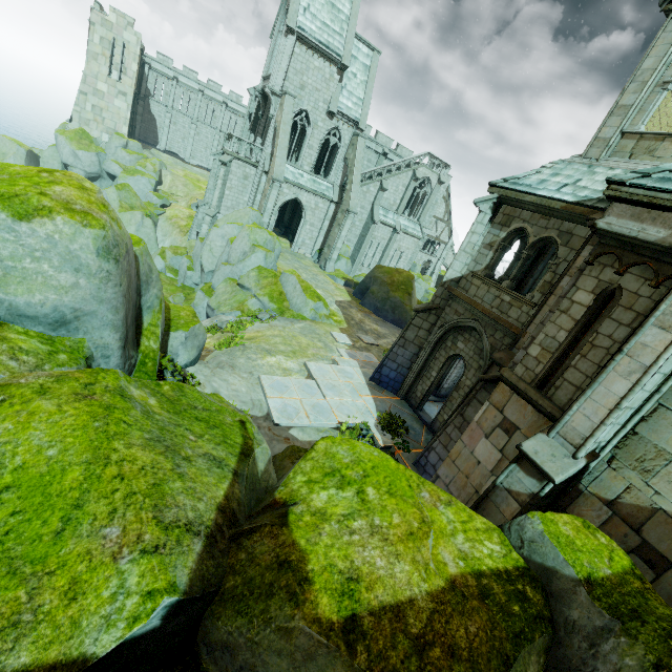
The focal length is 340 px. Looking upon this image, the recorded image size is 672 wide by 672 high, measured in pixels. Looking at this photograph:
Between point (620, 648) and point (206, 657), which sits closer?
point (206, 657)

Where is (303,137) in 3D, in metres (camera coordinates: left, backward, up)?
(3.02, -31.73, 18.79)

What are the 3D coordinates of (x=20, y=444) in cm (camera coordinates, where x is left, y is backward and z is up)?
(203, -216, -70)

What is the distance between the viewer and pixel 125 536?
211 cm

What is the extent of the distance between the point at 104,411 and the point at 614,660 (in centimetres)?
427

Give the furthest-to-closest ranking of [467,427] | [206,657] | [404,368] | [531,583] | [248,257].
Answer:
[248,257], [404,368], [467,427], [531,583], [206,657]

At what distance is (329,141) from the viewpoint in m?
33.0

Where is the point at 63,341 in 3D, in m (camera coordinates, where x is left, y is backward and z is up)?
(3.67, -4.53, -0.08)

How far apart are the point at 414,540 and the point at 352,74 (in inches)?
1409

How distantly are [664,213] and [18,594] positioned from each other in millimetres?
9053

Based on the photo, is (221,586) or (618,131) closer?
(221,586)

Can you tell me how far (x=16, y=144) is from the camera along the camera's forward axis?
116 feet

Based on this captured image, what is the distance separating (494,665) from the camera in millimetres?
2418

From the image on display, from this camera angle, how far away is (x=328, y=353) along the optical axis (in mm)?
15492

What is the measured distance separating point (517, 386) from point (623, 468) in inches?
88.5

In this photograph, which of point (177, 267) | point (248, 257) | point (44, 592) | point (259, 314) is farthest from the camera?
point (177, 267)

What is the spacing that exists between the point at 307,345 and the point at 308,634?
13.3 metres

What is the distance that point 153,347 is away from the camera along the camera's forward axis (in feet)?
22.2

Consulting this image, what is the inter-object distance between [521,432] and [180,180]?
4914 centimetres

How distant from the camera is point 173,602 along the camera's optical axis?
2045 mm

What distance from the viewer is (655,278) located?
5863mm

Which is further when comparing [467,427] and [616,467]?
[467,427]

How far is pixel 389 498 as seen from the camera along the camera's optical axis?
321 centimetres
